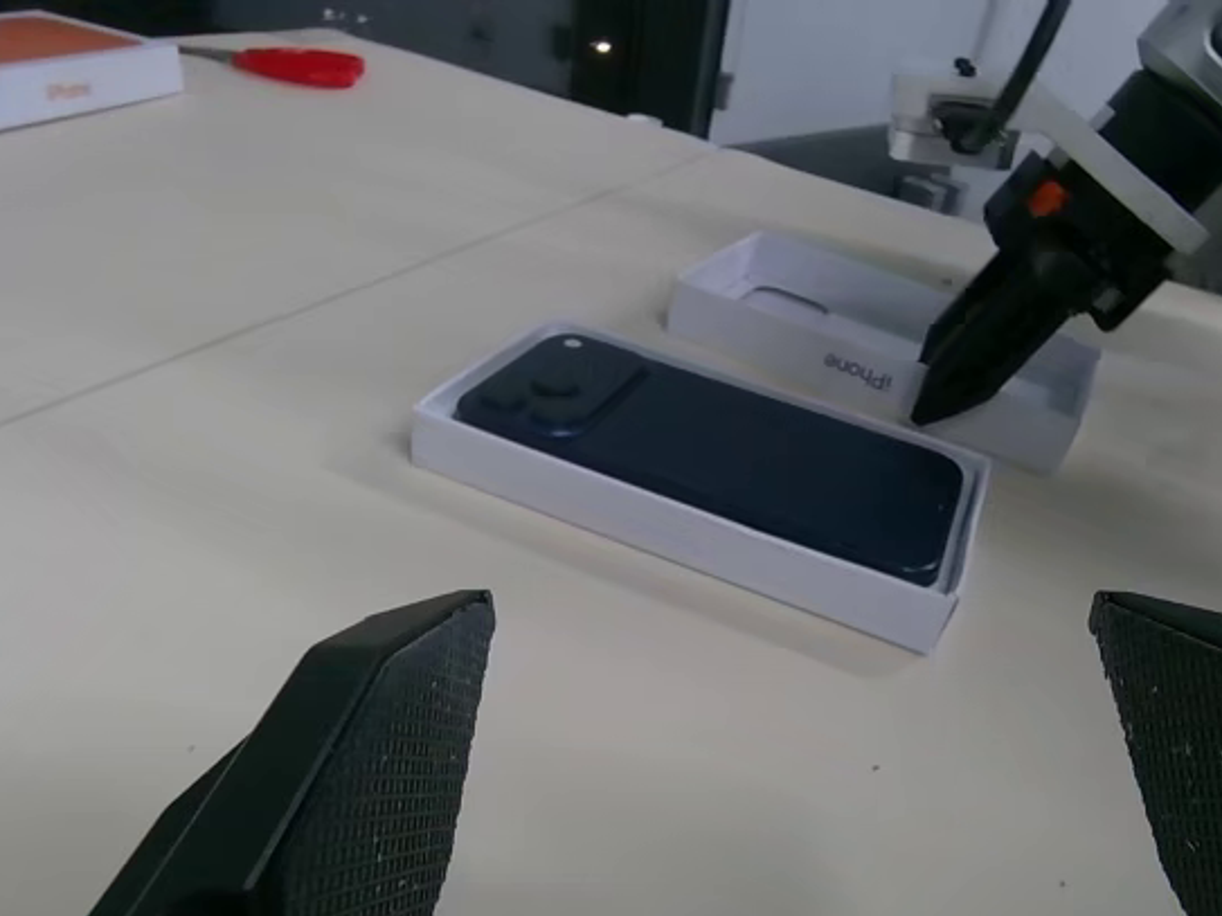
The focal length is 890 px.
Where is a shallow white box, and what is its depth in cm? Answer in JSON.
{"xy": [633, 507], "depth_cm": 25.8}
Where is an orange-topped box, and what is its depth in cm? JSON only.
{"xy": [70, 64], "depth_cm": 46.7}
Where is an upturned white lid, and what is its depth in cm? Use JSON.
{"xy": [851, 358], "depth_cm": 37.1}
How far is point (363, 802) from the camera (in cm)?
6.8
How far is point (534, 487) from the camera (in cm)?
26.7
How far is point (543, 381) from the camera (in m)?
0.29
